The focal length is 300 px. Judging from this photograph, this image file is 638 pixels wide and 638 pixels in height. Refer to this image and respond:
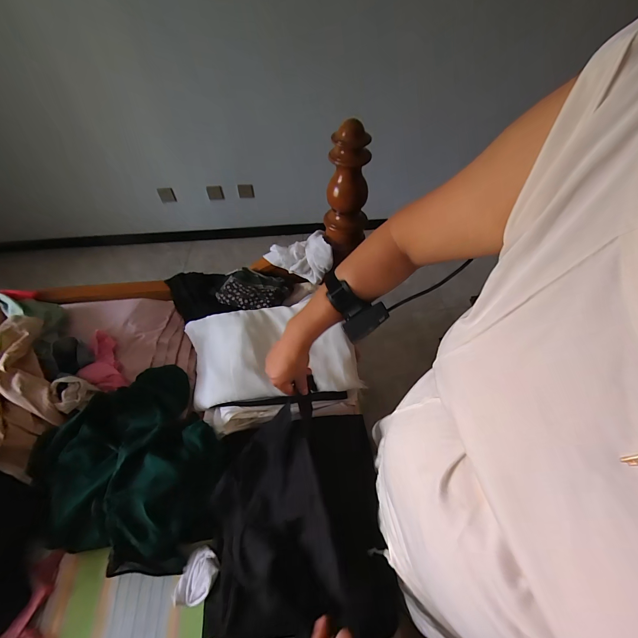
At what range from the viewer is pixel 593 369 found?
17.4 cm

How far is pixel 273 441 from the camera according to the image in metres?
0.601

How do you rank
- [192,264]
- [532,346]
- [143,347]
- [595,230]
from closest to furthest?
[595,230], [532,346], [143,347], [192,264]

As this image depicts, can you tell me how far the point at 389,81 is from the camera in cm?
79.2

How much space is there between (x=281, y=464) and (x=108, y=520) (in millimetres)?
327

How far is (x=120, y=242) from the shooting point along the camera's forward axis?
6.890 feet

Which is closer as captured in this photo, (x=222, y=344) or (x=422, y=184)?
(x=222, y=344)

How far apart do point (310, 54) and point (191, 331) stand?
665mm

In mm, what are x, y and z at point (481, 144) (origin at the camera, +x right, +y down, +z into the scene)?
(451, -484, 821)

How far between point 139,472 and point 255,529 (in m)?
0.237

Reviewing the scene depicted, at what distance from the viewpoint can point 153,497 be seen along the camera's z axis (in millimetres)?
532

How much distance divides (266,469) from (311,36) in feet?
2.482

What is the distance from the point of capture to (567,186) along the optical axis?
0.181 metres

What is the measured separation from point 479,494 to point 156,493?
1.787ft

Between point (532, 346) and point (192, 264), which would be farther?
point (192, 264)

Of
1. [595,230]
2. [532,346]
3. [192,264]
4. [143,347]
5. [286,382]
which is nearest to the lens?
[595,230]

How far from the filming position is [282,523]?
0.465 metres

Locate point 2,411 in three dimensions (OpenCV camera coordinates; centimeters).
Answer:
(-61.1, 17.8, 57.3)

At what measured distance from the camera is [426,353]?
1.497 m

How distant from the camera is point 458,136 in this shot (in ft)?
2.549

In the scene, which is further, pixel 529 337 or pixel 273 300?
pixel 273 300

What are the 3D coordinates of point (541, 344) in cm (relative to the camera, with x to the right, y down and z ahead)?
(14.8, 1.7, 19.8)

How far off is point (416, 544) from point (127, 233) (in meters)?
2.407
